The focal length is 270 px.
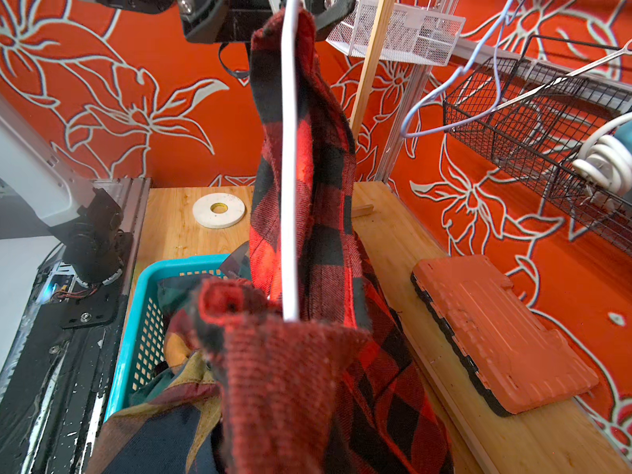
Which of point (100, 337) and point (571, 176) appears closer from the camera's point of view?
point (571, 176)

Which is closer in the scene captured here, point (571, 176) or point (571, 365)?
point (571, 176)

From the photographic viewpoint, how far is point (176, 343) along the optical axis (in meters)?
0.292

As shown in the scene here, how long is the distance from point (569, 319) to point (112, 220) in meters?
0.796

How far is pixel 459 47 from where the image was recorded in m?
0.627

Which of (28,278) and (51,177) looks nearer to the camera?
(51,177)

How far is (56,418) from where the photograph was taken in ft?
1.046

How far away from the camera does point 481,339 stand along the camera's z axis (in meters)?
0.462

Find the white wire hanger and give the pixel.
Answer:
(289, 164)

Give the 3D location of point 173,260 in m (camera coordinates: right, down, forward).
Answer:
(-0.215, 0.033, 0.390)

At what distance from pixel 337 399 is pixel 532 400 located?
1.598ft

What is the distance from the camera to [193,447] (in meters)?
0.211

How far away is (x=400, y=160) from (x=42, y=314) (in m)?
0.921

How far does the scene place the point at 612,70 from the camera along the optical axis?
42.3 centimetres

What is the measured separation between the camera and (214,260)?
406 millimetres

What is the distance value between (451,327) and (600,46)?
0.454 m

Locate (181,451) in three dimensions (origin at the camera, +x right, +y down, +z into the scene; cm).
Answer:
(-11.0, 16.2, 21.4)

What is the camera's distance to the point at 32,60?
19.02 inches
